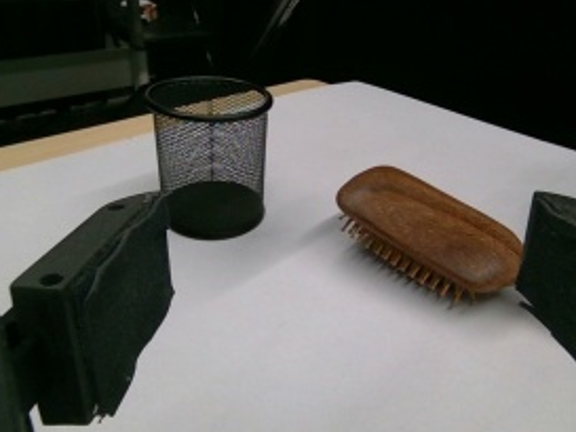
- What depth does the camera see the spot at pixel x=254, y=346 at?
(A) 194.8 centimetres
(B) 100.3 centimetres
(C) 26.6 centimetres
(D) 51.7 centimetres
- C
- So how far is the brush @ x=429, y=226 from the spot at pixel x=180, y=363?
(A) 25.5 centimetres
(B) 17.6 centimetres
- B
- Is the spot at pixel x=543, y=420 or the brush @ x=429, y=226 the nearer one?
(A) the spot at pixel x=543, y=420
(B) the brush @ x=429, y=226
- A
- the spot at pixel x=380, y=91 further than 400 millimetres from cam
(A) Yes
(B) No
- A
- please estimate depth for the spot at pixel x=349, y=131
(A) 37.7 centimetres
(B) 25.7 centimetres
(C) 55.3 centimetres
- C
